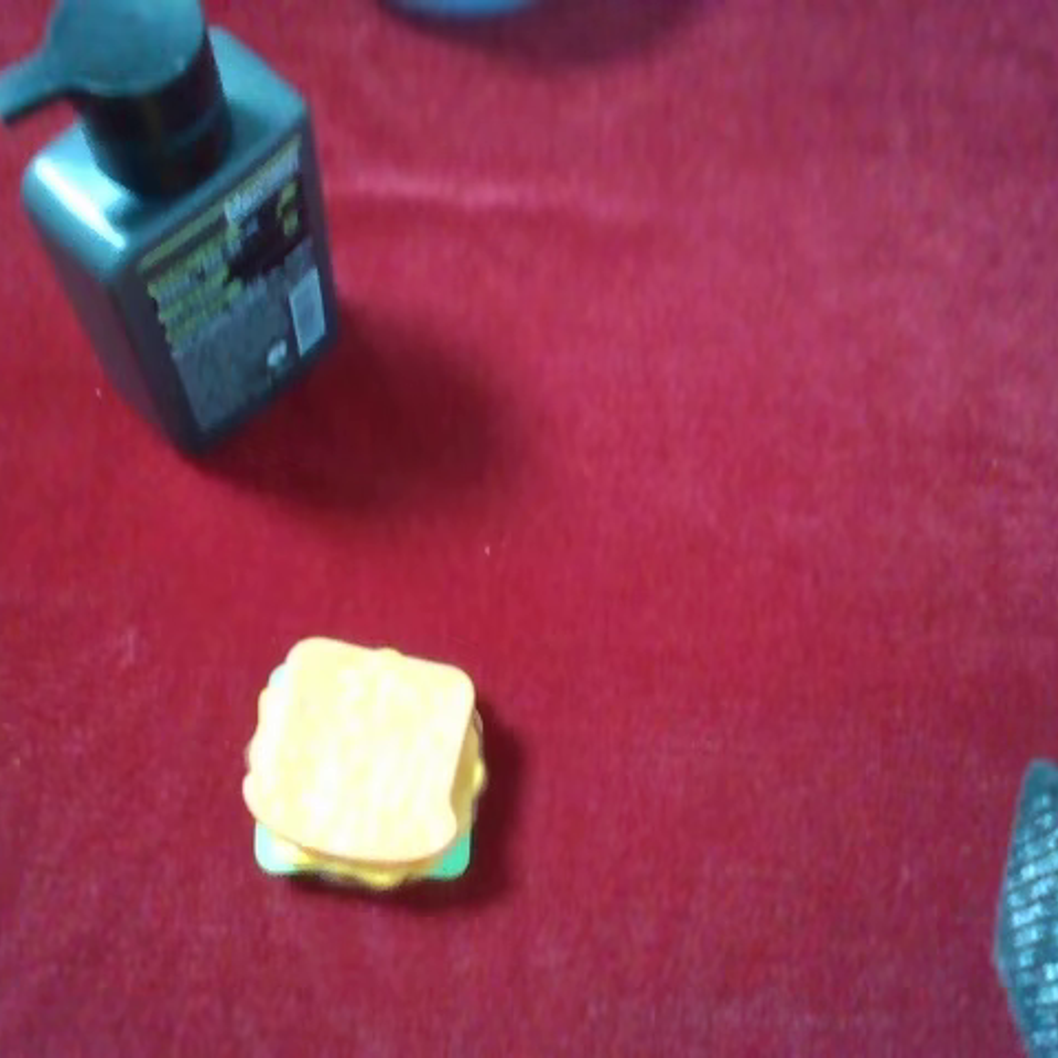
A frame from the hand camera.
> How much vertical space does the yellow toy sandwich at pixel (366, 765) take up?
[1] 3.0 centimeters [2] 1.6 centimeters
[1]
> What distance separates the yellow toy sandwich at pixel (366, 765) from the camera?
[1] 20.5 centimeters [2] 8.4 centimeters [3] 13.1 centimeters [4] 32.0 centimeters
[4]
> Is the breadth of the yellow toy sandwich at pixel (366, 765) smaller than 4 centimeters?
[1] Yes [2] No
[2]
